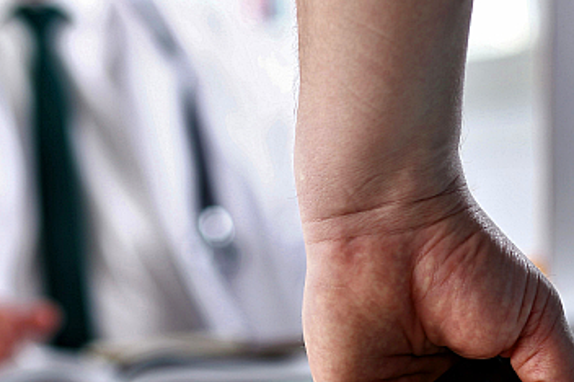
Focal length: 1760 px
Distance of the stethoscope chest piece at [219, 237] relative to the surface at [216, 168] in m? 0.07 meters
Need depth of the stethoscope from the camera. Answer in m. 1.76 meters
Which is nearest the camera out of the surface at [216, 168] and the surface at [499, 44]? The surface at [216, 168]
What distance is the green necktie at [66, 240] from the camera at in m? 1.64 meters
Guess how far the stethoscope chest piece is from the lens. Answer in m. 1.71 meters
